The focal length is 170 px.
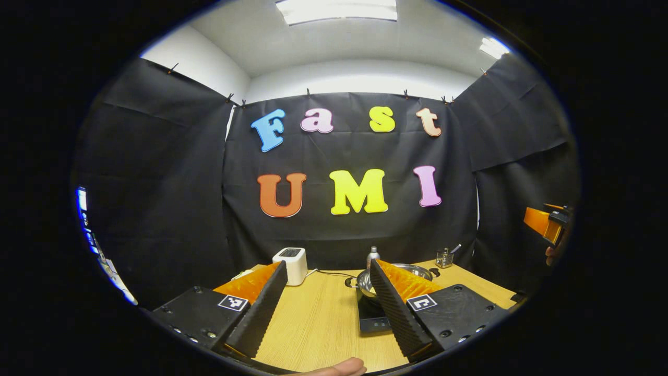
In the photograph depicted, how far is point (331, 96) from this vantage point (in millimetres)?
1067

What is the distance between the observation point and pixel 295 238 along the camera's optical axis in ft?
3.019

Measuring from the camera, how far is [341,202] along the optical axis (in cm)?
96.7

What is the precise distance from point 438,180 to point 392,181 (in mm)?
352

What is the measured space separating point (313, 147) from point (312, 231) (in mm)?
582

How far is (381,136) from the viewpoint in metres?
1.058

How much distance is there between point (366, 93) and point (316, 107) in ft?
1.425

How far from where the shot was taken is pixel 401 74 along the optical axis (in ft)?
4.125

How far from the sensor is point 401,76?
125.4cm

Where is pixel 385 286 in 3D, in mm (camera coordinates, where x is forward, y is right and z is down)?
(92, 36, 73)

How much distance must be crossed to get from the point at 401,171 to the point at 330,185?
0.469 m

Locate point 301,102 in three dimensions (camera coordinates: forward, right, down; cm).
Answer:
(104.2, -22.8, -73.5)

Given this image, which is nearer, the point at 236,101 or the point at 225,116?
the point at 225,116

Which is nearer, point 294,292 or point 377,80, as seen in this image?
point 294,292

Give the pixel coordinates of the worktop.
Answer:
[318,319]

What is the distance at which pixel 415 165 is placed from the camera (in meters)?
1.019

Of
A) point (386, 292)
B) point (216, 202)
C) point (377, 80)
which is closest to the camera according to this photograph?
point (386, 292)

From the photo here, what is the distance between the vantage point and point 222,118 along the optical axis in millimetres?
876
